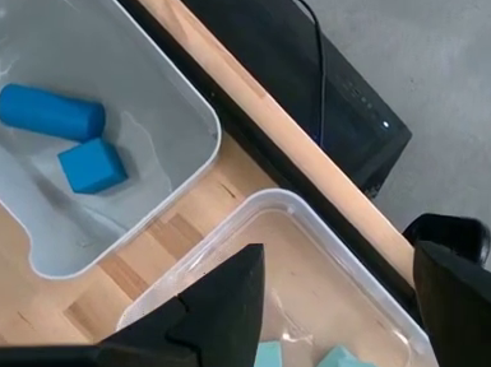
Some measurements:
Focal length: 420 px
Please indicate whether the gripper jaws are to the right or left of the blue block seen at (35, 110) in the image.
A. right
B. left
A.
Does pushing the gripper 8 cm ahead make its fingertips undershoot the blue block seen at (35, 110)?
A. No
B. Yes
B.
